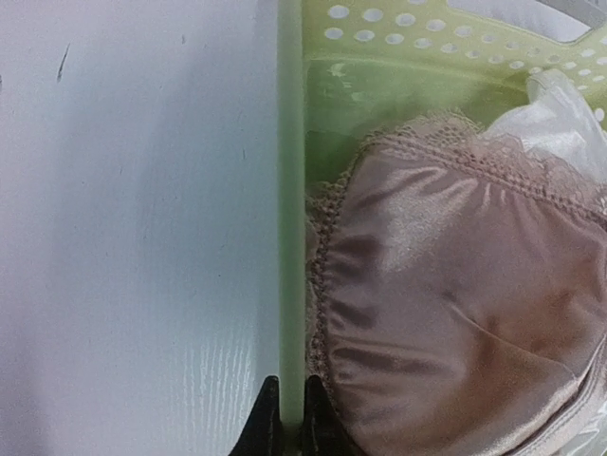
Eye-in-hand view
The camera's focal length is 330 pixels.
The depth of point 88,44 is 6 inches.
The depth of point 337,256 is 6 inches.
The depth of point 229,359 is 6 inches.
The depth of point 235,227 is 6 inches.
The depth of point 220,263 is 6 inches.
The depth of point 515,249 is 6 inches.
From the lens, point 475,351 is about 5 inches away.
